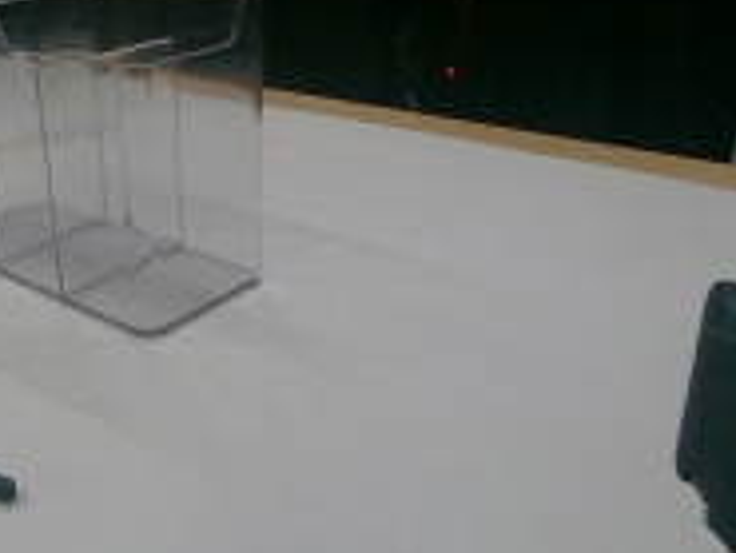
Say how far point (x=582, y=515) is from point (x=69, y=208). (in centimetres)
approx 17 centimetres
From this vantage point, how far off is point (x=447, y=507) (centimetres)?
About 21 centimetres from the camera.
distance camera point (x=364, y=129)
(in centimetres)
It's roughly 48 centimetres from the lens.
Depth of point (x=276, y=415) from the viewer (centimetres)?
23 centimetres.
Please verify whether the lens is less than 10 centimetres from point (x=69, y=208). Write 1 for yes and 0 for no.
0
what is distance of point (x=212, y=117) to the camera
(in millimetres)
About 259 millimetres.
